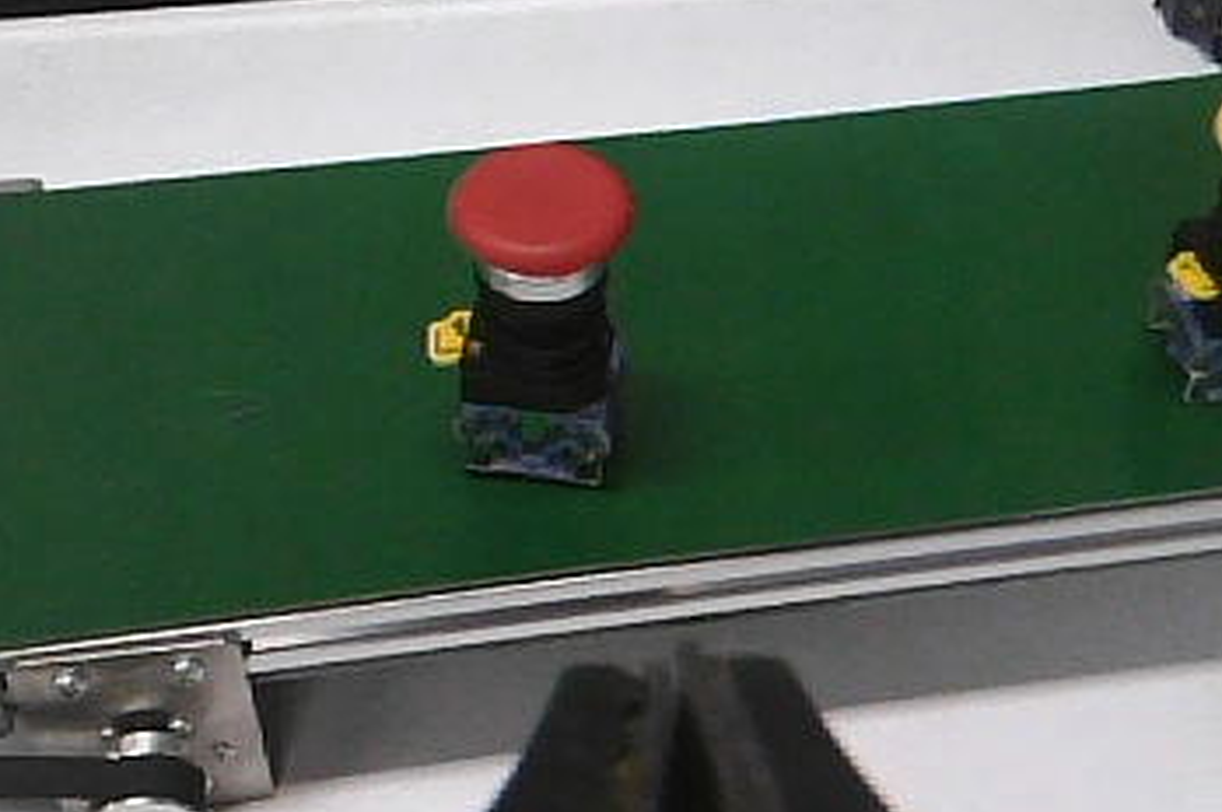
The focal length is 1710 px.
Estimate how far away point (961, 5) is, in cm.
64.0
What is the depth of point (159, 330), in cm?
42.9
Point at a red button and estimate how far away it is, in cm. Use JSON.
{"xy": [540, 211], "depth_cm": 34.3}
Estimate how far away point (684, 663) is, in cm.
11.9
